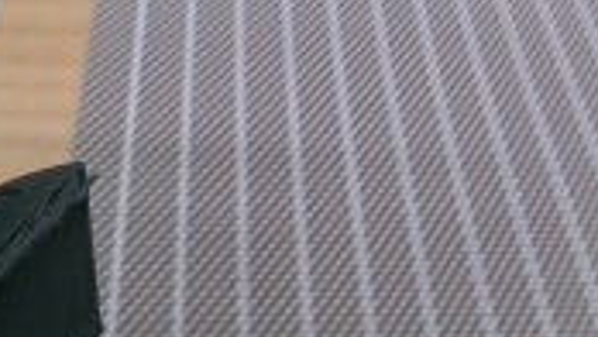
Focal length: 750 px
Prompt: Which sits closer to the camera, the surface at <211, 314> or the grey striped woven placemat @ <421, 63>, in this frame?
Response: For the surface at <211, 314> versus the grey striped woven placemat @ <421, 63>, closer to the camera is the surface at <211, 314>.

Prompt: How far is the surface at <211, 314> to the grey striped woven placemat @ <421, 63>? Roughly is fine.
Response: Between the surface at <211, 314> and the grey striped woven placemat @ <421, 63>, the distance is 0.09 m.

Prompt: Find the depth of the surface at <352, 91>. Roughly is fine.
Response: In camera coordinates, the surface at <352, 91> has a depth of 0.19 m.

